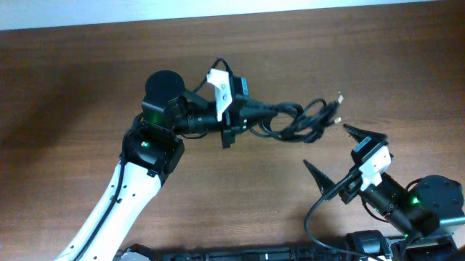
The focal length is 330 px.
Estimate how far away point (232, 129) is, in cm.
52.3
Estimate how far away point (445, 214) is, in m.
0.42
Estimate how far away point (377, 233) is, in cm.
71.0
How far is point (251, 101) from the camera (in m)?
0.56
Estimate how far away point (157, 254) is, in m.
0.70
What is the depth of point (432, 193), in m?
0.44
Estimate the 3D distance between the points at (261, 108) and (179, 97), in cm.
15.2
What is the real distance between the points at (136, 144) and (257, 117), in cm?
21.0
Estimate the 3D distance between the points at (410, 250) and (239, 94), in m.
0.35
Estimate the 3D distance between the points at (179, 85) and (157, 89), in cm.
3.1
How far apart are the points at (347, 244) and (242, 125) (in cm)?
36.3
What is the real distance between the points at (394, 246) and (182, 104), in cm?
38.5
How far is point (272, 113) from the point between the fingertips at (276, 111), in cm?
1.1
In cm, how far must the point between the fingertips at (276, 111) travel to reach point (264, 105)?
2.9
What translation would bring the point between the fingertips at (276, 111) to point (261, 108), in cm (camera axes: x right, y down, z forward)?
-2.7, -0.4, -2.0
